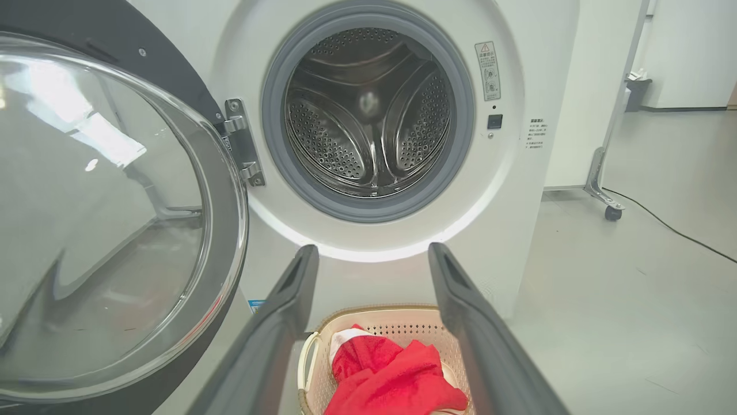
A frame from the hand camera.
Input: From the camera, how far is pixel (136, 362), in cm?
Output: The camera is 22.3 centimetres from pixel (136, 362).
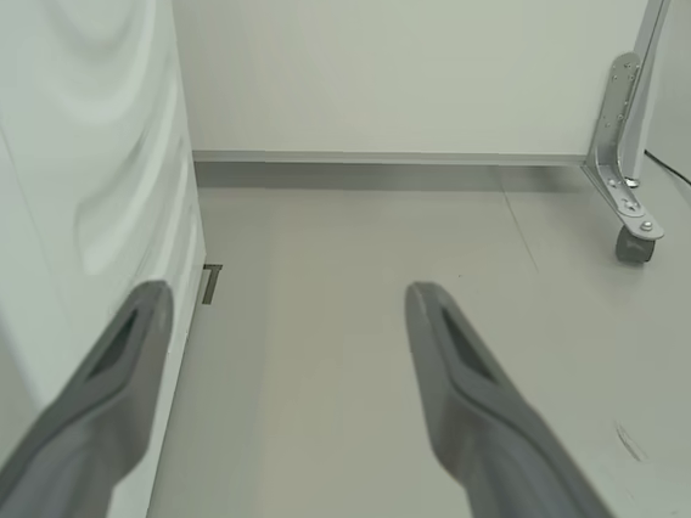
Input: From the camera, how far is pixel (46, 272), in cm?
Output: The camera is 30.1 centimetres from pixel (46, 272).
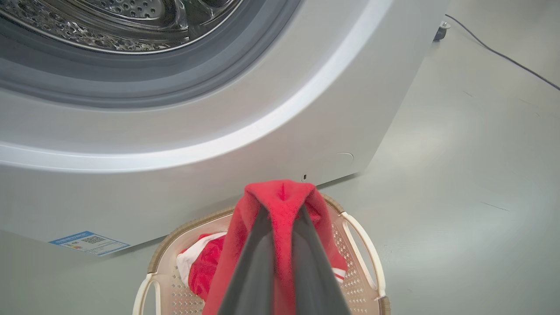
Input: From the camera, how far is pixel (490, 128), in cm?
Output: The camera is 54.5 centimetres from pixel (490, 128).
